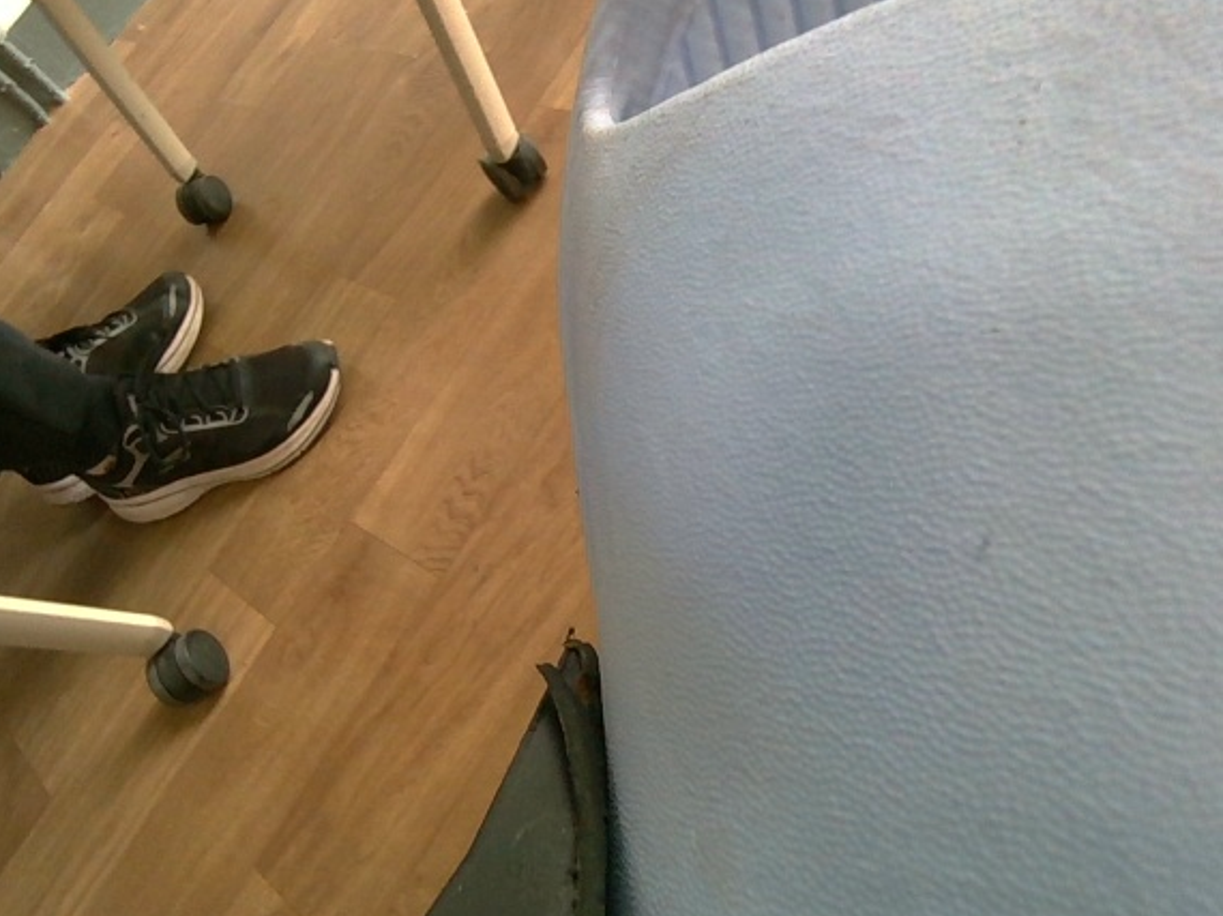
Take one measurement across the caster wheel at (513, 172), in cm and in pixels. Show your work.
Physical span: about 4.8 cm
Edges: (494, 186), (540, 155)
Apparent span = sqrt((540 - 494)^2 + (186 - 155)^2) = 55 px
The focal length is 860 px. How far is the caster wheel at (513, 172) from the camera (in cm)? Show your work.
Depth = focal length * physical span / apparent span = 860 * 4.8 / 55 = 75.1 cm
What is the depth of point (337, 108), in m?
1.00
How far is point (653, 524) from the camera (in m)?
0.07
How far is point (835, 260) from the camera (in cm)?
6.1
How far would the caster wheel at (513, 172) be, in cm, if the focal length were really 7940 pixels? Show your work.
Depth = focal length * physical span / apparent span = 7940 * 4.8 / 55 = 692.9 cm
